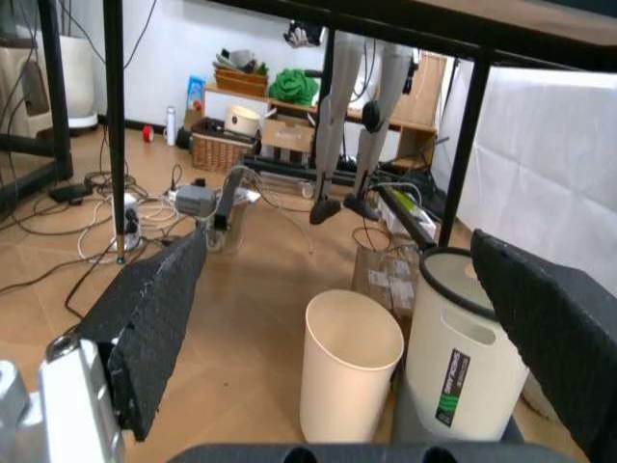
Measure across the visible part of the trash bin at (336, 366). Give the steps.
Actual span ≈ 20.0 cm
Endpoints: (302, 364), (393, 370)
Apparent span = √((393 − 302)² + (370 − 364)²) = 91 px
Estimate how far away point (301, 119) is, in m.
2.355
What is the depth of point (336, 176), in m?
2.079
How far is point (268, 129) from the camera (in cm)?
211.7
